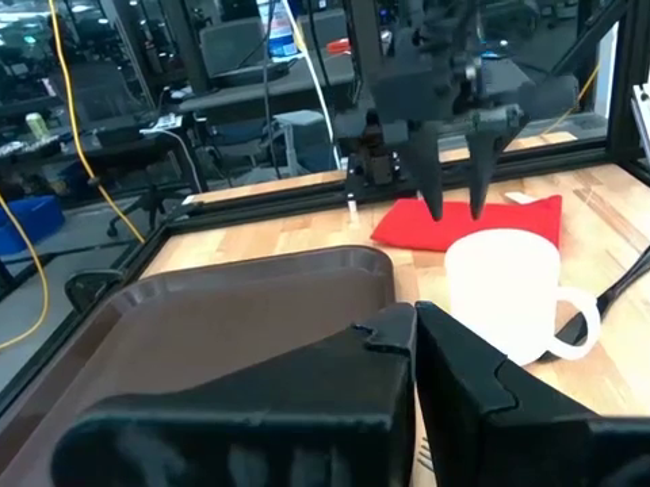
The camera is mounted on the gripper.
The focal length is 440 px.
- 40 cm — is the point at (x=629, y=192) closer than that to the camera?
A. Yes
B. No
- B
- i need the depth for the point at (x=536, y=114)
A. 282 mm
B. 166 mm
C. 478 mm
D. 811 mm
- A
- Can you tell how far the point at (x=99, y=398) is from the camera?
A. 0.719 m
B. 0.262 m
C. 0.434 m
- C
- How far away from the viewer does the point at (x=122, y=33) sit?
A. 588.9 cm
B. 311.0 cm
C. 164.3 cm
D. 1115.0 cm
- B
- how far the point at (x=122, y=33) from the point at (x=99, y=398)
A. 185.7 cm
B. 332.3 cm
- B
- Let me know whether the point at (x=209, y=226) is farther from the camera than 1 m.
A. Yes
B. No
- B
